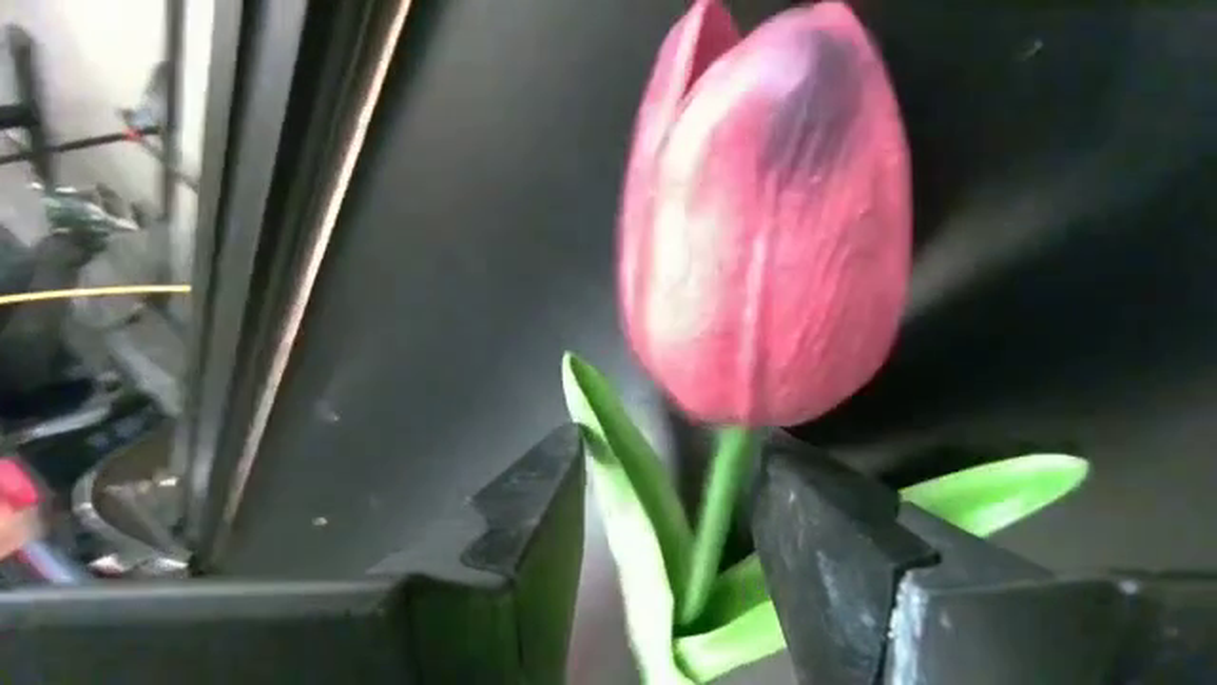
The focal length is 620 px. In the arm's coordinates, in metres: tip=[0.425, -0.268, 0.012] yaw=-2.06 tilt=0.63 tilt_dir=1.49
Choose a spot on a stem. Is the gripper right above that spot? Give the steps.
Stem: at (714, 514)
Going straight down, the gripper lands at: (680, 447)
Offset right in the picture ≈ 0.010 m
Offset up in the picture ≈ -0.007 m
Picture right, in the arm's axes = (cos(yaw), sin(yaw)) = (cos(-2.06), sin(-2.06)) = (-0.470, -0.883)
Picture up, in the arm's axes = (-sin(yaw), cos(yaw)) = (0.883, -0.470)
Move = offset right × picture right + offset up × picture up = 0.010 × (-0.470, -0.883) + (-0.007) × (0.883, -0.470) = (-0.011, -0.006) m
New position = tip + move = (0.425, -0.268) + (-0.011, -0.006) = (0.414, -0.274) m
Length of the move = √((-0.011)² + (-0.006)²) = 0.013 m
Lined up (within 0.02 m)? 0.013 < 0.02, so yes
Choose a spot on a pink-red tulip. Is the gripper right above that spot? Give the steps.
Pink-red tulip: at (772, 227)
Going straight down, the gripper lands at: (680, 447)
Offset right in the picture ≈ 0.016 m
Offset up in the picture ≈ 0.051 m
Picture right, in the arm's axes = (cos(yaw), sin(yaw)) = (cos(-2.06), sin(-2.06)) = (-0.470, -0.883)
Picture up, in the arm's axes = (-sin(yaw), cos(yaw)) = (0.883, -0.470)
Move = offset right × picture right + offset up × picture up = 0.016 × (-0.470, -0.883) + 0.051 × (0.883, -0.470) = (0.038, -0.038) m
New position = tip + move = (0.425, -0.268) + (0.038, -0.038) = (0.463, -0.306) m
Length of the move = √(0.038² + (-0.038)²) = 0.054 m
Lined up (within 0.02 m)? 0.054 ≥ 0.02, so no
